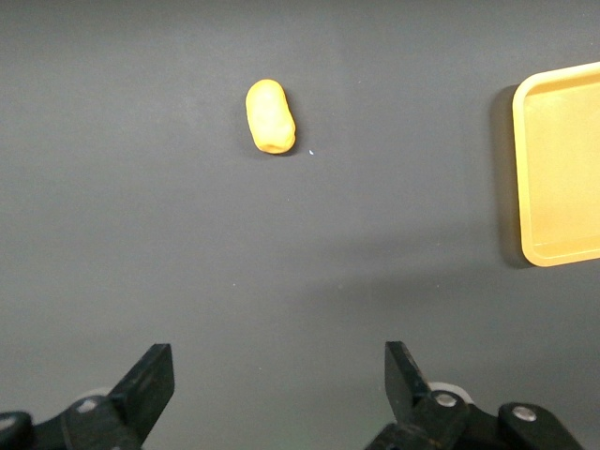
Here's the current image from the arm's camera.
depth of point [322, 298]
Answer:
Approximately 55.1 cm
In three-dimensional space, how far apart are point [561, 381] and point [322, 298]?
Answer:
Approximately 41.0 cm
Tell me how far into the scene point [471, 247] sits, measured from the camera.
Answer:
Approximately 53.5 cm
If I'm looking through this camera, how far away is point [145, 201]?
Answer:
Approximately 52.3 cm
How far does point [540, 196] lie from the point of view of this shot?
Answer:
Approximately 51.5 cm
